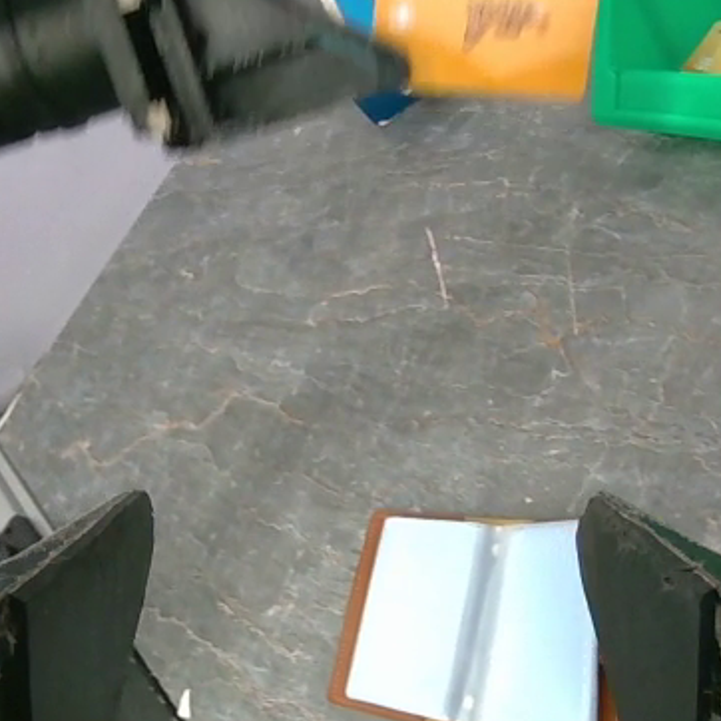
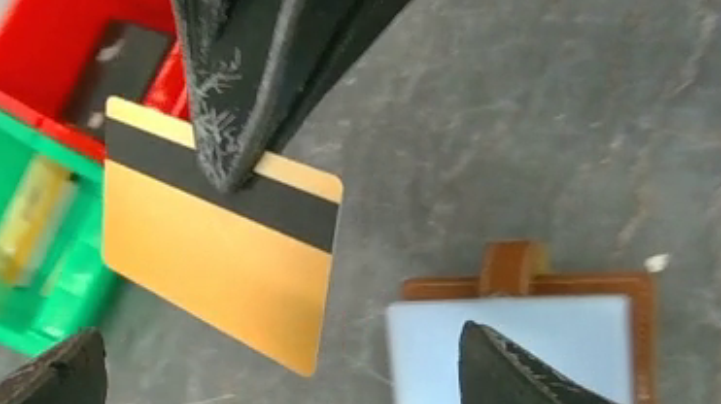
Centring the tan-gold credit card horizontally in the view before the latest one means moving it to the left.
